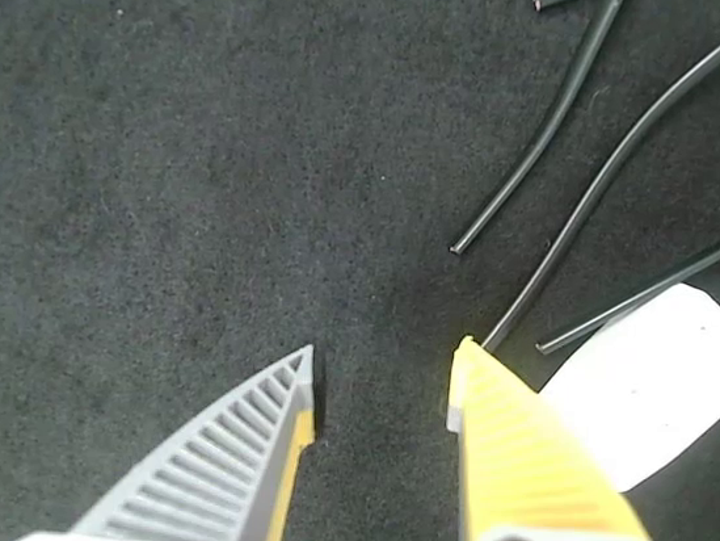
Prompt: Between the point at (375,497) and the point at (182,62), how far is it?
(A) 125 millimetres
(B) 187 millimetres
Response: A

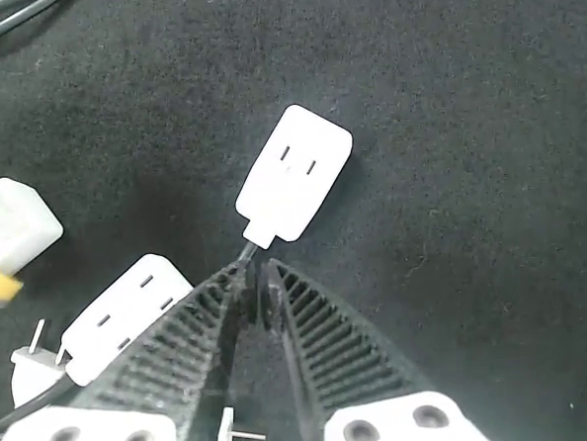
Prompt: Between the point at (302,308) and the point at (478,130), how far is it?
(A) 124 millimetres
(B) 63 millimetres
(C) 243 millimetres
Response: A

